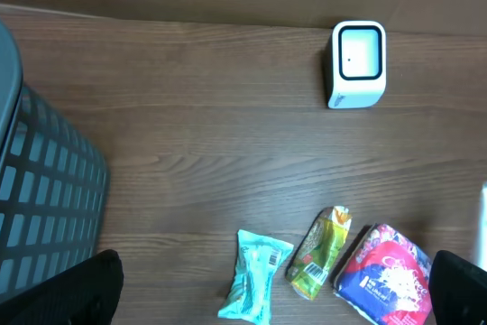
Forward distance along the approach axis, fingertips to the scanner @ 358,62?
=> Approximately 42.1 centimetres.
Operator question: how far should I jog the arm left/right and up/down to center on the scanner @ 358,62?
=> Move 13.8 centimetres right and 1.1 centimetres up to align with the scanner @ 358,62.
